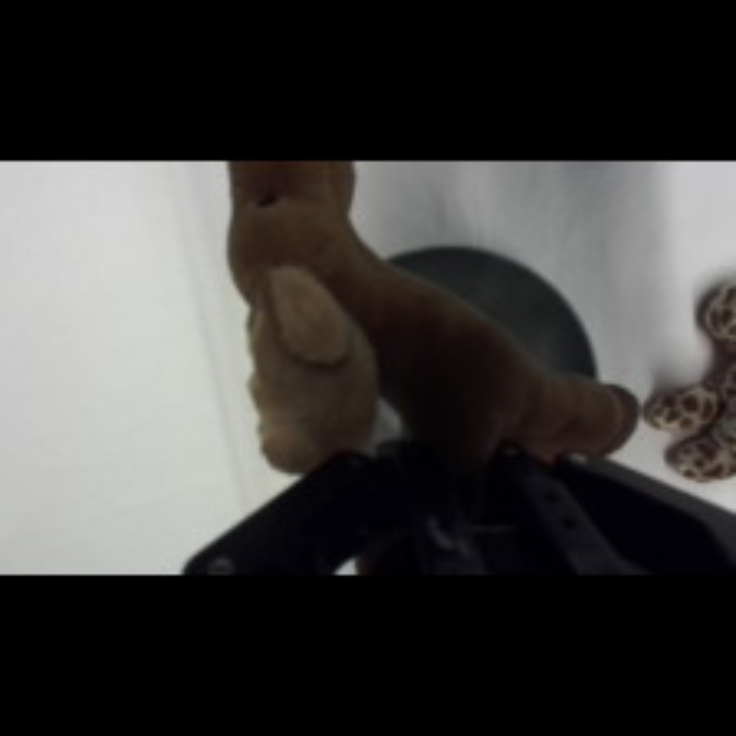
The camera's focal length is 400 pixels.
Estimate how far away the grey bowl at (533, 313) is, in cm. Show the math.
Real size ≈ 10.3 cm
Edge pixels: (435, 248), (592, 355)
Apparent size = √((592 - 435)² + (355 - 248)²) = 190 px
Depth = focal length × real size / apparent size = 400 × 10.3 / 190 = 21.7 cm
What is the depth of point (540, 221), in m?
0.265
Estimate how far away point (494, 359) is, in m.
0.115
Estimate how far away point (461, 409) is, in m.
0.117
